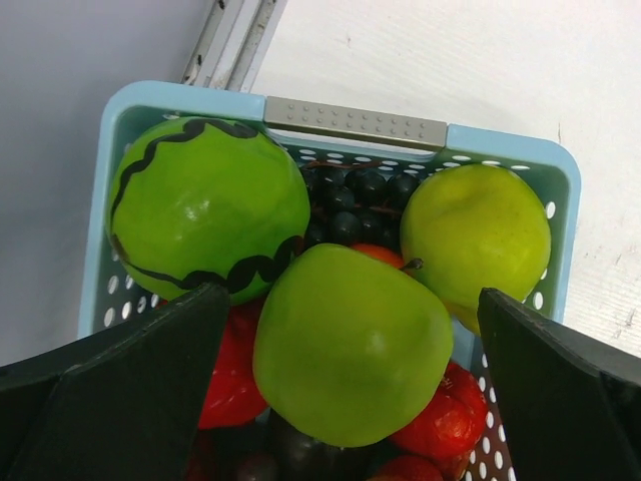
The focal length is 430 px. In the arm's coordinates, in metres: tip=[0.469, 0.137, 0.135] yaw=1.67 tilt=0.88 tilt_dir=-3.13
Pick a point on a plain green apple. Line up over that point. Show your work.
Plain green apple: at (354, 341)
Spot straight below the gripper: (350, 295)
Error right in the image ≈ 0.001 m
Error up in the image ≈ -0.014 m
Image right, in the arm's axes = (cos(yaw), sin(yaw)) = (cos(1.67), sin(1.67)) = (-0.099, 0.995)
Image up, in the arm's axes = (-sin(yaw), cos(yaw)) = (-0.995, -0.099)
Move = error right * image right + error up * image up = 0.001 * (-0.099, 0.995) + (-0.014) * (-0.995, -0.099) = (0.014, 0.002) m
New position = tip + move = (0.469, 0.137) + (0.014, 0.002) = (0.483, 0.139) m
Length of the move = sqrt(0.014^2 + 0.002^2) = 0.014 m
Lined up to begin with (within 0.02 m)? 0.014 < 0.02, so yes
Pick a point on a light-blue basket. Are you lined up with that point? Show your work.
Light-blue basket: at (354, 121)
Spot straight below the gripper: (350, 295)
Error right in the image ≈ 0.003 m
Error up in the image ≈ 0.070 m
Image right, in the arm's axes = (cos(yaw), sin(yaw)) = (cos(1.67), sin(1.67)) = (-0.099, 0.995)
Image up, in the arm's axes = (-sin(yaw), cos(yaw)) = (-0.995, -0.099)
Move = error right * image right + error up * image up = 0.003 * (-0.099, 0.995) + 0.070 * (-0.995, -0.099) = (-0.070, -0.004) m
New position = tip + move = (0.469, 0.137) + (-0.070, -0.004) = (0.399, 0.133) m
Length of the move = sqrt((-0.070)^2 + (-0.004)^2) = 0.070 m
Lined up (within 0.02 m)? 0.070 >= 0.02, so no
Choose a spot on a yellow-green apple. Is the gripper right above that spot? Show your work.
Yellow-green apple: at (475, 229)
Spot straight below the gripper: (350, 295)
Error right in the image ≈ 0.054 m
Error up in the image ≈ 0.024 m
Image right, in the arm's axes = (cos(yaw), sin(yaw)) = (cos(1.67), sin(1.67)) = (-0.099, 0.995)
Image up, in the arm's axes = (-sin(yaw), cos(yaw)) = (-0.995, -0.099)
Move = error right * image right + error up * image up = 0.054 * (-0.099, 0.995) + 0.024 * (-0.995, -0.099) = (-0.029, 0.051) m
New position = tip + move = (0.469, 0.137) + (-0.029, 0.051) = (0.440, 0.188) m
Length of the move = sqrt((-0.029)^2 + 0.051^2) = 0.059 m
Lined up (within 0.02 m)? 0.059 >= 0.02, so no
